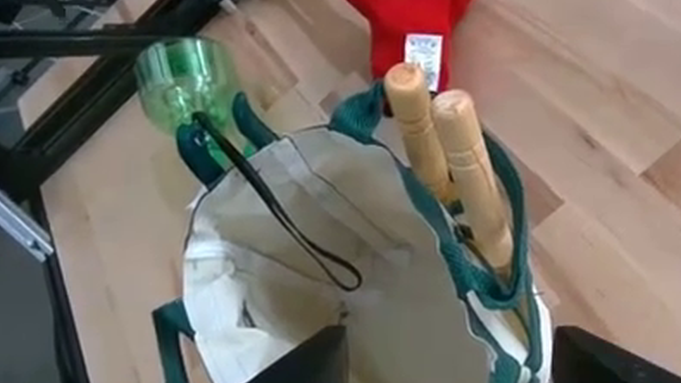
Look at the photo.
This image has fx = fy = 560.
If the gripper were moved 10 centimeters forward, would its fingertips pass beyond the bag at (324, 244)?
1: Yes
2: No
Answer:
2
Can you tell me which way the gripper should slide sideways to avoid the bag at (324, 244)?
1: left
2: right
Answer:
2
